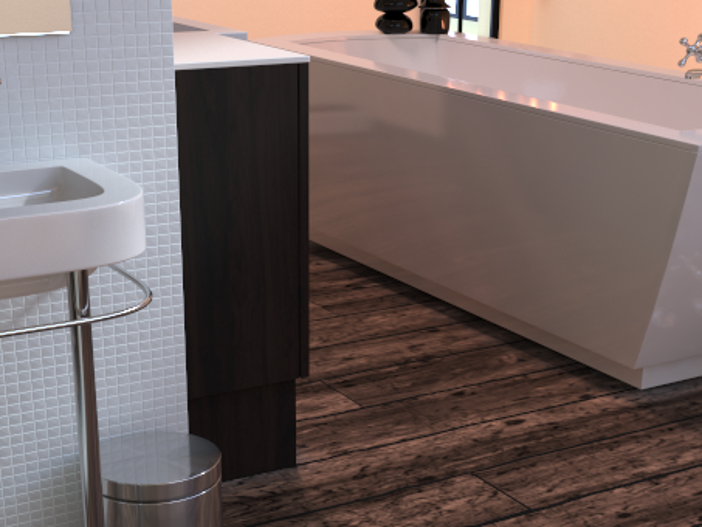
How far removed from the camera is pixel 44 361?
222 centimetres

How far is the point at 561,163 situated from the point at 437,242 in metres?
0.63

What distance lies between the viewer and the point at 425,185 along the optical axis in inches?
148

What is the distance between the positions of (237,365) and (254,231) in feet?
0.89

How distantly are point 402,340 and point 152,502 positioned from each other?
1.60 m

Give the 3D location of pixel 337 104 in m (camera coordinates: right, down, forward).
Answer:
(-0.04, -0.47, 4.11)

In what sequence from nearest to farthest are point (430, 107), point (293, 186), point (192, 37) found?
point (293, 186) < point (192, 37) < point (430, 107)

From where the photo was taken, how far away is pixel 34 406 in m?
2.23

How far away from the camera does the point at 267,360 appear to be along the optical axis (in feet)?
8.95

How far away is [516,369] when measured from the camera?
3.43 m

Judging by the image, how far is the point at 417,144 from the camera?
3.76 m

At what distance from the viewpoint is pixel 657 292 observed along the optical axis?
303cm

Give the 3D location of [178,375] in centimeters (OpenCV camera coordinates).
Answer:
(-29, 19, 235)

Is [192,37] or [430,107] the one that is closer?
[192,37]

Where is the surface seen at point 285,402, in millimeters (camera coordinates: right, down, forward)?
(-133, 284, 2799)

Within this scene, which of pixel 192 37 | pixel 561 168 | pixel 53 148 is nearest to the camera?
pixel 53 148

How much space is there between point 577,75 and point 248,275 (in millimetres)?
1899

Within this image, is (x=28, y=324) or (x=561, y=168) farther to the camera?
(x=561, y=168)

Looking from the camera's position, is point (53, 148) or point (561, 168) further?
point (561, 168)

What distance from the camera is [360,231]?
416cm

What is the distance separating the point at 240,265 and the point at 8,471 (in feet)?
2.04

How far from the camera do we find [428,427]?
3067mm

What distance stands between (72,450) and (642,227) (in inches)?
54.6
